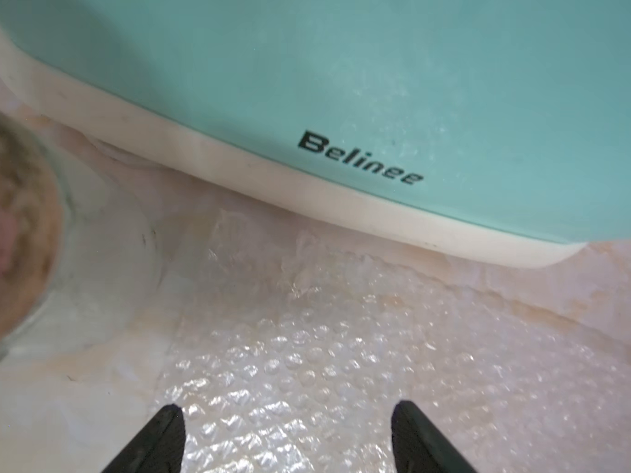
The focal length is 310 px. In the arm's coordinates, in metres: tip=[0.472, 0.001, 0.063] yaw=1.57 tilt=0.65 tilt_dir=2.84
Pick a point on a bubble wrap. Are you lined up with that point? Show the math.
Bubble wrap: pixel (316, 333)
Going straight down, the gripper lands at: (262, 386)
Error right in the image ≈ 0.026 m
Error up in the image ≈ 0.021 m
Image right, in the arm's axes = (cos(yaw), sin(yaw)) = (cos(1.57), sin(1.57)) = (0.001, 1.000)
Image up, in the arm's axes = (-sin(yaw), cos(yaw)) = (-1.000, 0.001)
Move = error right * image right + error up * image up = 0.026 * (0.001, 1.000) + 0.021 * (-1.000, 0.001) = (-0.021, 0.026) m
New position = tip + move = (0.472, 0.001) + (-0.021, 0.026) = (0.451, 0.027) m
Distance to move = sqrt((-0.021)^2 + 0.026^2) = 0.033 m
Lined up (within 0.02 m)? 0.033 >= 0.02, so no
